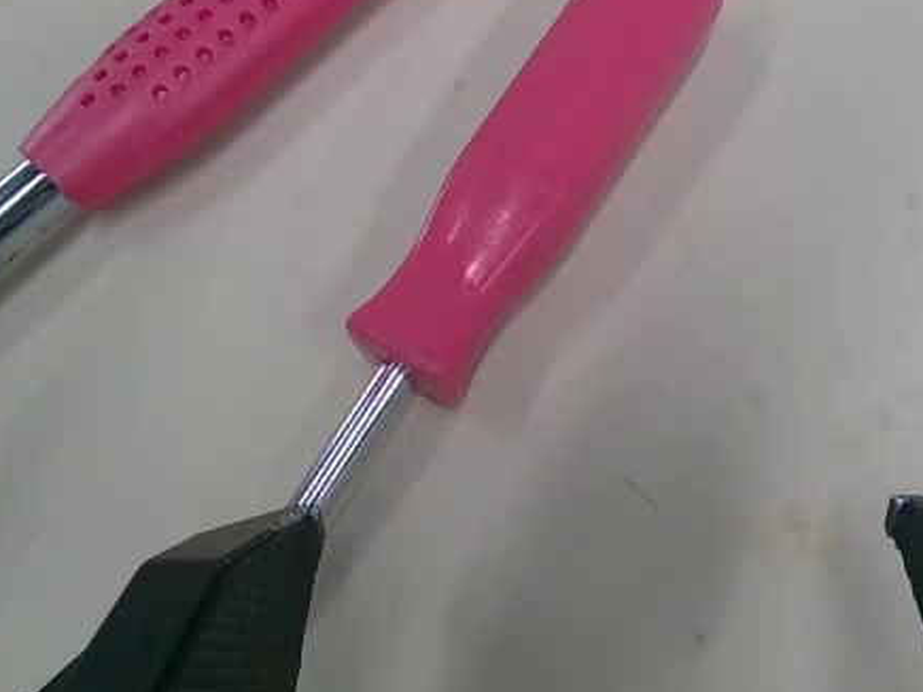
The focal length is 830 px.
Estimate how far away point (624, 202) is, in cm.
13.8
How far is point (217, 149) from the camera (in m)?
0.14
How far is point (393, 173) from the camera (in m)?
0.14
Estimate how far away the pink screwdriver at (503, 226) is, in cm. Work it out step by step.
Real span ≈ 2.0 cm
Opposite edges: (443, 184), (553, 261)
Span in the image = √((553 - 443)² + (261 - 184)²) = 134 px
Distance = focal length · real span / span in the image = 830 · 2.0 / 134 = 12.4 cm
